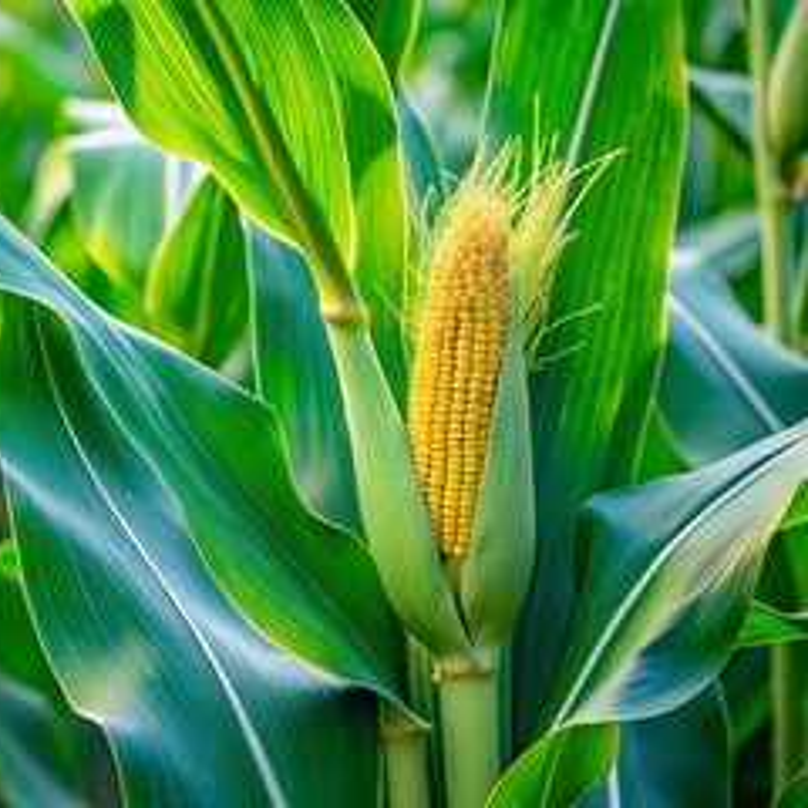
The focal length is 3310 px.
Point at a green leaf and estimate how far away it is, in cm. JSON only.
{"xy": [149, 412], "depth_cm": 152.6}
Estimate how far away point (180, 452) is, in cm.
152.1
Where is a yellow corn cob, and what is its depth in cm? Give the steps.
Pixel: (459, 361)
Edges: (442, 550), (476, 193)
Size in pixels = sqrt((476 - 442)^2 + (550 - 193)^2) = 359 px
True size: about 15.7 cm
Distance = focal length * true size / size in pixels = 3310 * 15.7 / 359 = 144.8 cm
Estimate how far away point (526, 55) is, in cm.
161.7
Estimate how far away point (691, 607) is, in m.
1.452
